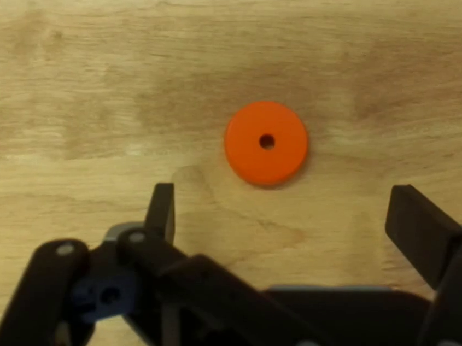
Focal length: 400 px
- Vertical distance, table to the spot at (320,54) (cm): 0.0
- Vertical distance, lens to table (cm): 18.4
